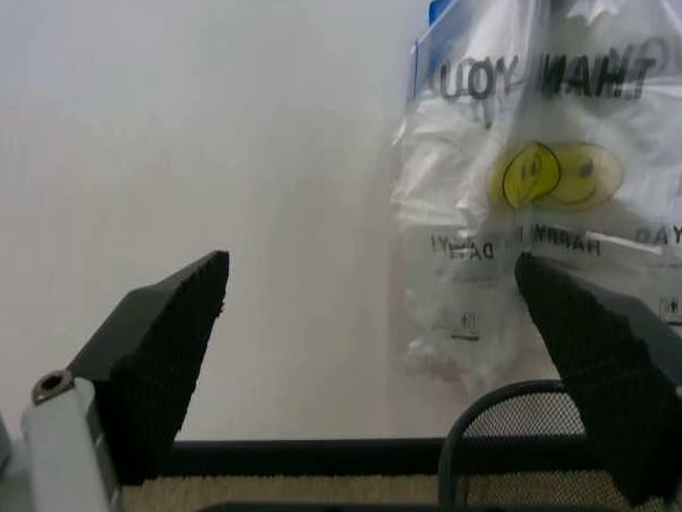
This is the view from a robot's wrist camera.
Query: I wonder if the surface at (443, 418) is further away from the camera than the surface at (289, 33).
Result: Yes
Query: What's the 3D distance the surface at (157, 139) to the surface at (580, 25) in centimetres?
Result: ~49.4 cm
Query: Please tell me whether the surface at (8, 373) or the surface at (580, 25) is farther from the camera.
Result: The surface at (8, 373)
